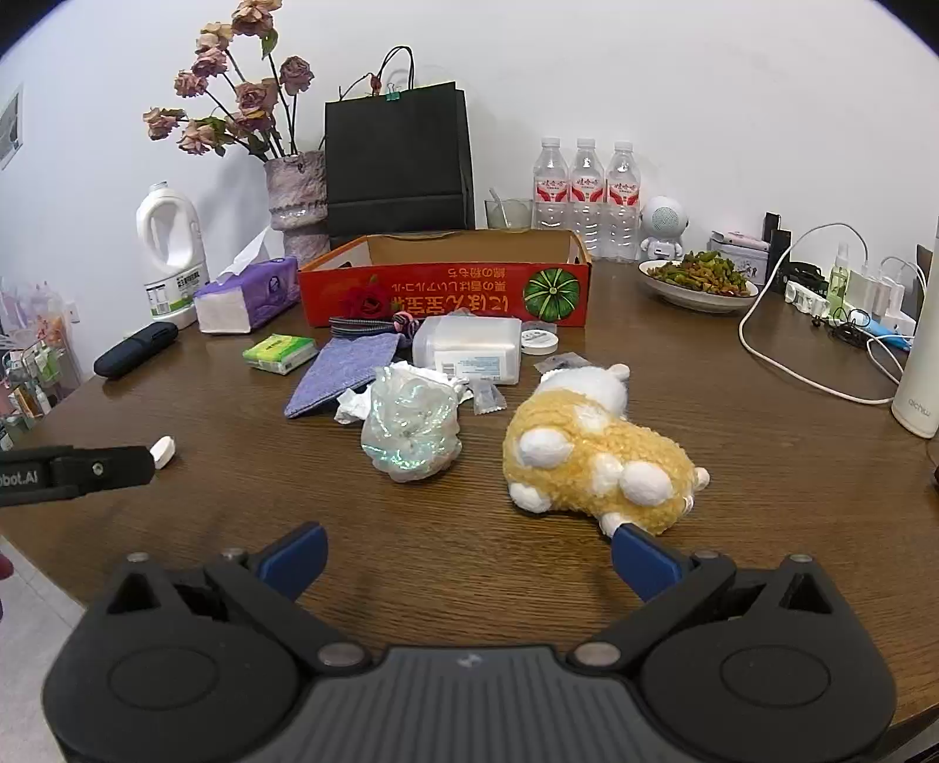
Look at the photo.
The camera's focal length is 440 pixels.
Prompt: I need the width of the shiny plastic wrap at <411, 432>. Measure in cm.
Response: 5.5 centimetres wide.

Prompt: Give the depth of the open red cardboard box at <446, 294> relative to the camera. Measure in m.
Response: The depth is 0.450 metres.

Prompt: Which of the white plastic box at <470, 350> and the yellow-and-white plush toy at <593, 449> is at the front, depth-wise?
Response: Pretty sure it's the yellow-and-white plush toy.

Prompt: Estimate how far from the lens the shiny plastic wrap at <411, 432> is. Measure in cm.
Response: Looks like 24.2 centimetres.

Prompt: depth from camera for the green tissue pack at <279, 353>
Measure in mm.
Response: Depth: 391 millimetres.

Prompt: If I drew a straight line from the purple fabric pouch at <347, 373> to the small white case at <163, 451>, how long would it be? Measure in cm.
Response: It's about 16.3 centimetres.

